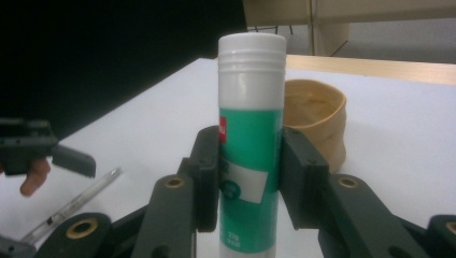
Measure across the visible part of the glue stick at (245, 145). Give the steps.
Physical size ≈ 2.2 cm
Edge pixels: (221, 145), (280, 145)
Size in pixels = 280 - 221 = 59 px
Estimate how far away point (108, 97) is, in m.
0.867
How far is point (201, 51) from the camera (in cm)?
112.2
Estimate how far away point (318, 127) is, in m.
0.171
